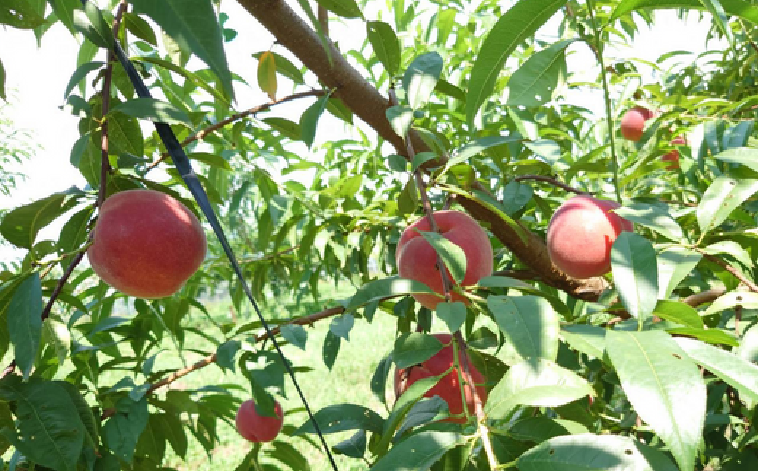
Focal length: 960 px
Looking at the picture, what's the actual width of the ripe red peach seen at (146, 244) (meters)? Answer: about 0.080 meters
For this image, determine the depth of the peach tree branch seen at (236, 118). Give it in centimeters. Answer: about 77.2 centimeters
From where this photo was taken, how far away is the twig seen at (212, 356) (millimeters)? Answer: about 875 millimeters
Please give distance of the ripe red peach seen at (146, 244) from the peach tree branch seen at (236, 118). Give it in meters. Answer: about 0.130 meters
